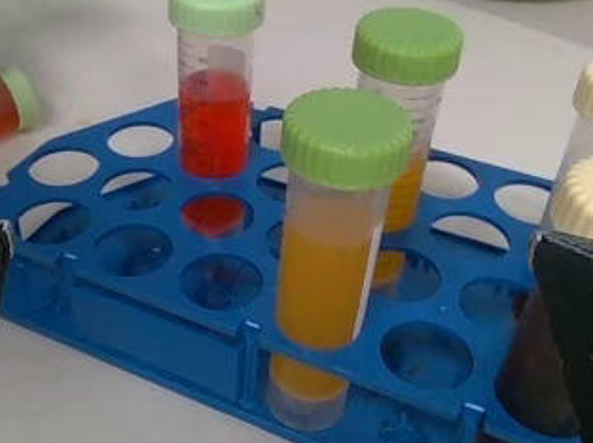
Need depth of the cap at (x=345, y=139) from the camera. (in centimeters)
Somewhere near 18.8 centimeters.
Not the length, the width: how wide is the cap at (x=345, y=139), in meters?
0.032 meters wide.
